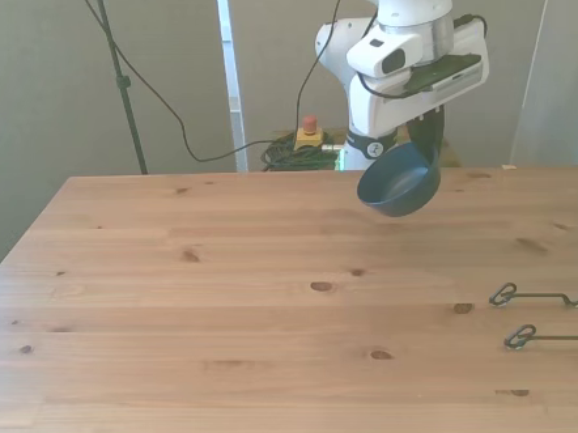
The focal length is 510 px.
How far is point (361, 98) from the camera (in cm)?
62.4
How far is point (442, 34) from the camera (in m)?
0.593
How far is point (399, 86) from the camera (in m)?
0.636
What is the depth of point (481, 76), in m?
0.685
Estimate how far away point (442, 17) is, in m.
0.584
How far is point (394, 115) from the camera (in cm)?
64.9
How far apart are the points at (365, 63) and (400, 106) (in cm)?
8.0
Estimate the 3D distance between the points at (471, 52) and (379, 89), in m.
0.148
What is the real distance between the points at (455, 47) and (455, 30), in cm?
2.5
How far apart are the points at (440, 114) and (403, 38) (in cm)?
14.0
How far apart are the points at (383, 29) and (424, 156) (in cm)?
19.6
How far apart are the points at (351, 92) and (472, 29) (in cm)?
17.7
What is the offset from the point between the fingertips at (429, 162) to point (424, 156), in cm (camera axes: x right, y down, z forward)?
-1.2, -0.8, -1.8
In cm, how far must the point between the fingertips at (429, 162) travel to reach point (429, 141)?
4.4
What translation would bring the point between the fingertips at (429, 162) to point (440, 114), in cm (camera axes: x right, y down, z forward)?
0.1, -6.1, -4.9
